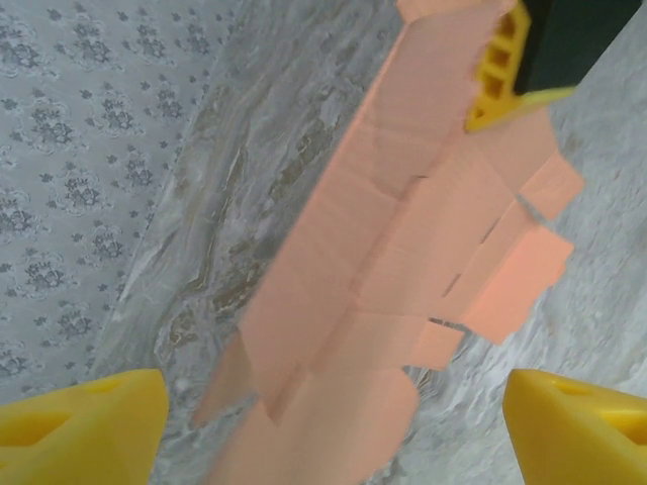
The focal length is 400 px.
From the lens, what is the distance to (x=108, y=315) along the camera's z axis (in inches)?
22.65

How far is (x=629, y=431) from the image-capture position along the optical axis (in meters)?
0.070

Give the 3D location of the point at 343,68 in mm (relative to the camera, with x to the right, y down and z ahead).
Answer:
(20, -234, 528)

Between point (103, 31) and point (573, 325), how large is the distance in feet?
2.048

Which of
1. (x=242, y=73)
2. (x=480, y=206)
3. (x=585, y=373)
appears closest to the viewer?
(x=480, y=206)

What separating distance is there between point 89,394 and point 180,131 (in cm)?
61.5

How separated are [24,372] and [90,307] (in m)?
0.106

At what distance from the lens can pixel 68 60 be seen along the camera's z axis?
0.471m

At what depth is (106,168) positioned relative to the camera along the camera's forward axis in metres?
0.539

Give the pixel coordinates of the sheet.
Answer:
(404, 232)

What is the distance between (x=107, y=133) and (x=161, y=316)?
257 millimetres

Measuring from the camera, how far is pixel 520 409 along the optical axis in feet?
0.280

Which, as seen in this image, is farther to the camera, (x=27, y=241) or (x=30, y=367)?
(x=30, y=367)

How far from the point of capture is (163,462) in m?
0.468

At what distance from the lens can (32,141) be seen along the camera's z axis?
0.458 m

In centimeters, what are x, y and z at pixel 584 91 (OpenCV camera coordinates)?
(25.6, -15.2, 39.2)

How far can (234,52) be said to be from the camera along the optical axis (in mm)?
629

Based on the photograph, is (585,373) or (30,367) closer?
(585,373)
